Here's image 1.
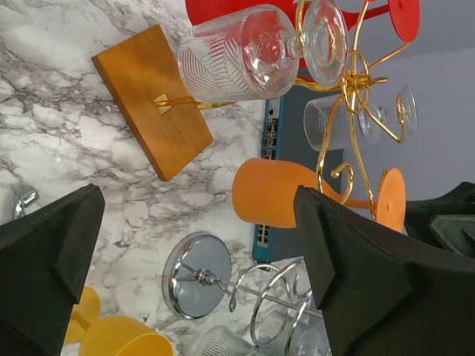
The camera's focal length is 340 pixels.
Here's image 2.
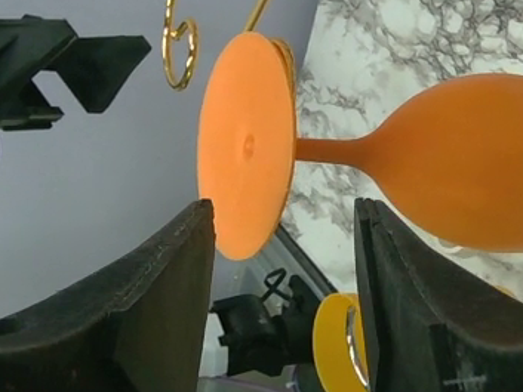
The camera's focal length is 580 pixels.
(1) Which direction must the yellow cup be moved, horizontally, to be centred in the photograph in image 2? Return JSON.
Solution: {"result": "left"}
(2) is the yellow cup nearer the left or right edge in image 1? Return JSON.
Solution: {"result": "left"}
